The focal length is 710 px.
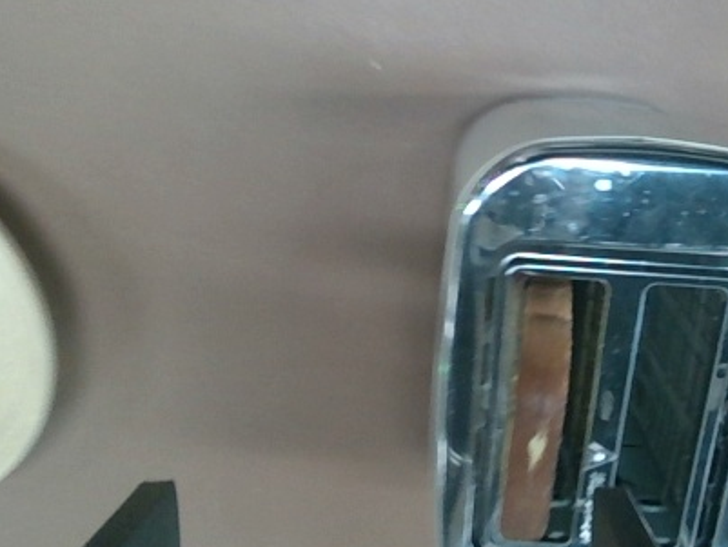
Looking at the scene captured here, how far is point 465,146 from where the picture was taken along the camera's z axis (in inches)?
17.44

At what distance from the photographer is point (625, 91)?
43.1cm

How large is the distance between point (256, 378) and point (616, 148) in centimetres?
34.2

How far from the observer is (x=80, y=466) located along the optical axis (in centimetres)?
58.3

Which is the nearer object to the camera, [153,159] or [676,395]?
[676,395]

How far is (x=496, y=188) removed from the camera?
0.283m

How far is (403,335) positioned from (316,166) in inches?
5.32

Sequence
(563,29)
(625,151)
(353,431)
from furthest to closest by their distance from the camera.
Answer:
(353,431)
(563,29)
(625,151)

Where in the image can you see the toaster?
(616, 373)

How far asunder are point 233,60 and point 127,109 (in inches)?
3.16

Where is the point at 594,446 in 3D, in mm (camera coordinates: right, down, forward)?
(108, 80, 321)

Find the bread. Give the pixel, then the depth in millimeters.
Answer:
(543, 393), 294 millimeters

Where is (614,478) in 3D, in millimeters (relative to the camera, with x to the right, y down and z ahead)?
(120, 98, 329)

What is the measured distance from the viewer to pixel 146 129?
1.585 feet

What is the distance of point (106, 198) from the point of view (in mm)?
504

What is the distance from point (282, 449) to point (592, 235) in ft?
1.141

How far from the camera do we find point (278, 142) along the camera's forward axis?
1.552 ft

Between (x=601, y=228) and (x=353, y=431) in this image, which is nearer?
(x=601, y=228)

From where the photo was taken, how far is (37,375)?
1.725 feet
